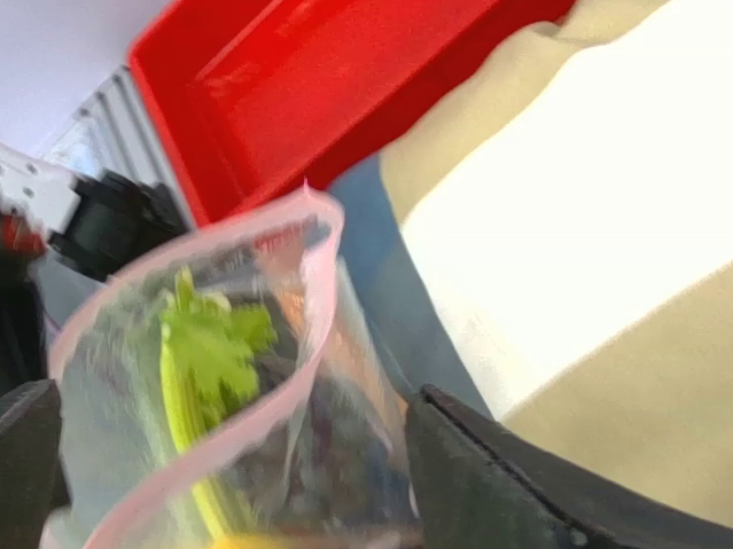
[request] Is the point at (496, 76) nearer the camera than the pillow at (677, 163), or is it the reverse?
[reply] the pillow at (677, 163)
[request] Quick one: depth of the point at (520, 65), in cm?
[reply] 43.6 cm
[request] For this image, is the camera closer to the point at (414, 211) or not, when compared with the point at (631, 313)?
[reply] no
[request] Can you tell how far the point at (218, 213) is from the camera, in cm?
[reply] 61.7 cm
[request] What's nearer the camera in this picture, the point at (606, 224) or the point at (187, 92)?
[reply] the point at (606, 224)
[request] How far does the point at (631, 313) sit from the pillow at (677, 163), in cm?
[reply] 6.8 cm
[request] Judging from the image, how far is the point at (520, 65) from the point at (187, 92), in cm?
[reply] 42.6 cm
